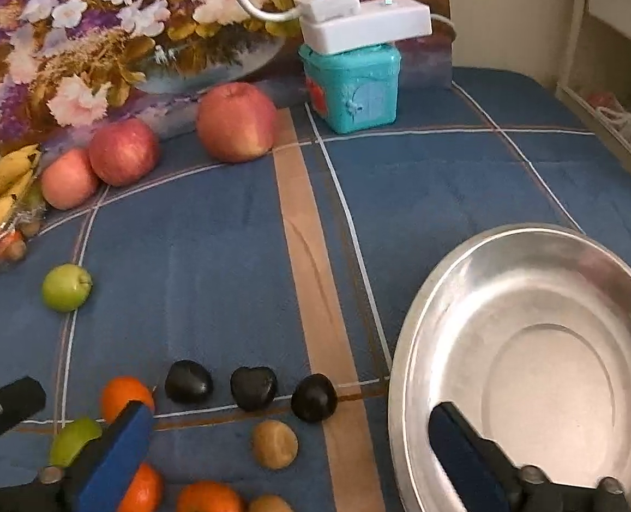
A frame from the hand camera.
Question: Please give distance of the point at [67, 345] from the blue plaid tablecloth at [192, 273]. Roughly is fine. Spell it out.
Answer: Twelve centimetres.

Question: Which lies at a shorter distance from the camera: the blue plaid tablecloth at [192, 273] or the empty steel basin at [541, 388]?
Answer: The empty steel basin.

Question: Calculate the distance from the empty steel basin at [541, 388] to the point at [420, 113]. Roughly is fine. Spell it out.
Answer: Twenty-eight centimetres.

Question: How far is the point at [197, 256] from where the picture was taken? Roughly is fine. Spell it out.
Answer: Twenty-three centimetres.

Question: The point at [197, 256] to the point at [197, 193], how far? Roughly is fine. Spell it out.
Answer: Seven centimetres.

